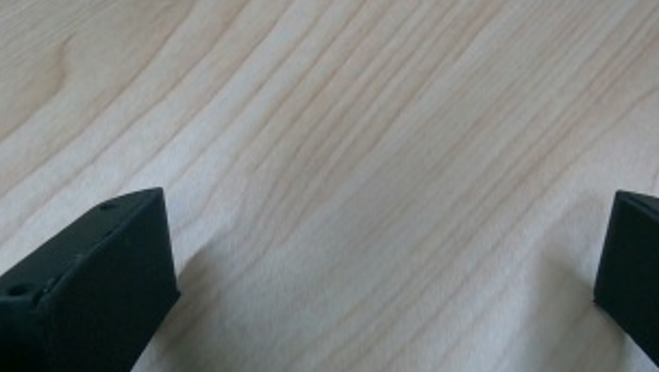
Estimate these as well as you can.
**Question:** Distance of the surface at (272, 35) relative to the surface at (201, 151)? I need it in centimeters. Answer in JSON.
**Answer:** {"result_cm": 3.9}

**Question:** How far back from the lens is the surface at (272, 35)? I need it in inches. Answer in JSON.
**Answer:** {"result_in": 5.1}

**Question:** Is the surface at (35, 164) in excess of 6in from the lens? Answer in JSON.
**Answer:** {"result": false}

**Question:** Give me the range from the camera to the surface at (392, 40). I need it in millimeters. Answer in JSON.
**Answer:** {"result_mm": 129}

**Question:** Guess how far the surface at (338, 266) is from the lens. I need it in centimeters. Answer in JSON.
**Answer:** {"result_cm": 10.0}

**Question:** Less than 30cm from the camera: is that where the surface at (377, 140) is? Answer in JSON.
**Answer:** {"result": true}

